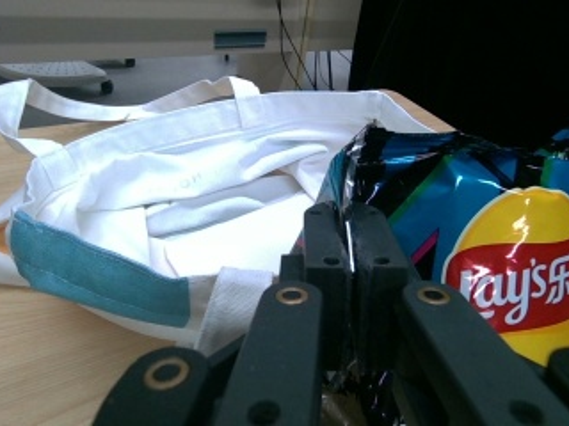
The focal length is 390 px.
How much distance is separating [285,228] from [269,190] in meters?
0.049

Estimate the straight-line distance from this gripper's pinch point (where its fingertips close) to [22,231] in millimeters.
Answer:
151

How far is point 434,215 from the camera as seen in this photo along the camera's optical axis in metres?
0.115

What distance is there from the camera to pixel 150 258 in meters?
0.302

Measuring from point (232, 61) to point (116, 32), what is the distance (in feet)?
3.543

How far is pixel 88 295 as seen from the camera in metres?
0.180

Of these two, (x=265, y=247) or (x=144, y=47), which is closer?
(x=265, y=247)

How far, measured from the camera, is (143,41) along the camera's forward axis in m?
1.337

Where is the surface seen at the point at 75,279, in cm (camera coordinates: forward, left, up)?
(18.0, 9.5, -3.1)

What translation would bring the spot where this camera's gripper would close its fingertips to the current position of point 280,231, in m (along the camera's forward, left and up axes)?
(0.225, 0.018, -0.009)

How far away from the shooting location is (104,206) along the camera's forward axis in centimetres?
31.2

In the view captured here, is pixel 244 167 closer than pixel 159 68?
Yes

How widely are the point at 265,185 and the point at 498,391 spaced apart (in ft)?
1.086

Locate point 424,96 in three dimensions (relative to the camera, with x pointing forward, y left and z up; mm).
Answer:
(1568, -578, 482)

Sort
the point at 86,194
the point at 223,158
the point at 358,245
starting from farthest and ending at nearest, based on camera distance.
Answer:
the point at 223,158 > the point at 86,194 > the point at 358,245

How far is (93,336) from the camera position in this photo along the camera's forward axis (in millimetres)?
261

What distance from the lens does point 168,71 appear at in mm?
2074

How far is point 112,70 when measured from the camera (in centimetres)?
199.1

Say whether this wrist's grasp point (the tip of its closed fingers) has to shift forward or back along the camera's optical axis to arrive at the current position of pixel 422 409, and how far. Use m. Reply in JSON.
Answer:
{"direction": "back", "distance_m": 0.047}

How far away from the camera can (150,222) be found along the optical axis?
1.064 ft

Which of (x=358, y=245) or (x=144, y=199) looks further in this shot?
(x=144, y=199)

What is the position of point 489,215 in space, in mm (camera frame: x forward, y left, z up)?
(111, -61, -1)

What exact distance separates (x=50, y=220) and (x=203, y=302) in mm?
144

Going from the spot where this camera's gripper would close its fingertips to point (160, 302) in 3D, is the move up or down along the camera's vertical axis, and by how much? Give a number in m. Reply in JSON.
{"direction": "down", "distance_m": 0.033}

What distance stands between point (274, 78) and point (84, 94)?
33.49 inches

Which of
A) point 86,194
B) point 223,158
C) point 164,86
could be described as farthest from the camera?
point 164,86
